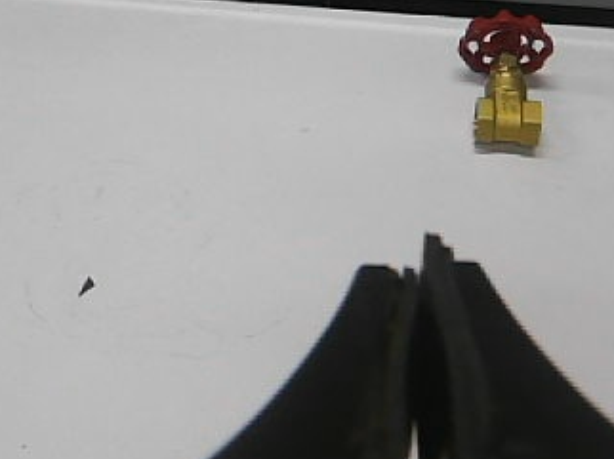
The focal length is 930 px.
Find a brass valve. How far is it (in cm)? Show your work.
Pixel: (504, 46)
Endpoints: (497, 141), (508, 12)
Size in pixels = sqrt((508 - 497)^2 + (141 - 12)^2) = 129 px
True size: about 7.3 cm
Depth = focal length * true size / size in pixels = 930 * 7.3 / 129 = 52.6 cm
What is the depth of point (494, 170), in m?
0.48
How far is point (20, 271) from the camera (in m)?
0.41
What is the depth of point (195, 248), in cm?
43.0
